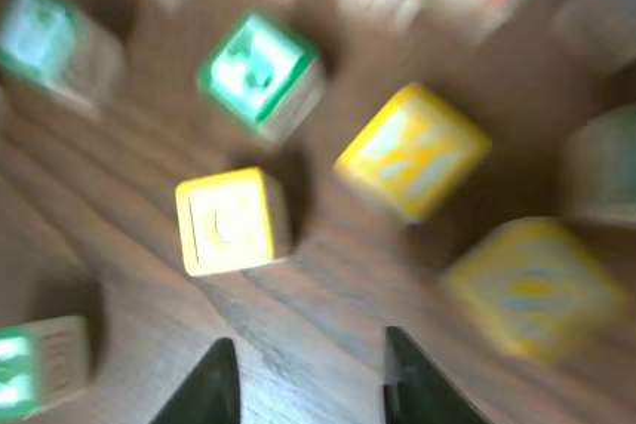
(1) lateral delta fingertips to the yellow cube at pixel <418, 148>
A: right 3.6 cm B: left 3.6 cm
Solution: A
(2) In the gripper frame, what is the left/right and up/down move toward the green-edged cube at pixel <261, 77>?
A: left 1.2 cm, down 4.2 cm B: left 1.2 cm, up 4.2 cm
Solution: B
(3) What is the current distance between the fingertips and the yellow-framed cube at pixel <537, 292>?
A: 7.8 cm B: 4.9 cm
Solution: A
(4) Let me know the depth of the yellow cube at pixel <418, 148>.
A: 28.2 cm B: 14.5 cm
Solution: B
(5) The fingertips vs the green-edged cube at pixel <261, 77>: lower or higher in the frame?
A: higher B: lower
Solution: B
